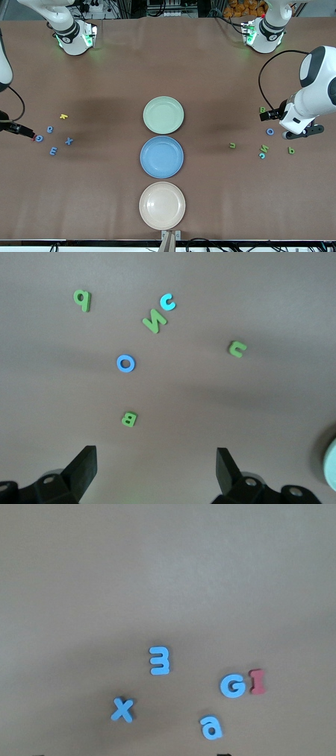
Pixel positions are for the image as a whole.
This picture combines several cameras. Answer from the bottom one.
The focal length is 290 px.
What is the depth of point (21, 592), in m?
0.39
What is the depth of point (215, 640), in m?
0.38
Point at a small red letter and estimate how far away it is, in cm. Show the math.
Location: (257, 681)
Endpoints: (256, 669), (257, 694)
Apparent span = sqrt((257 - 256)^2 + (694 - 669)^2) = 25 px
Real span ≈ 3.5 cm
Depth = focal length * real span / apparent span = 290 * 3.5 / 25 = 40.6 cm
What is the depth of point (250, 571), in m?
0.37
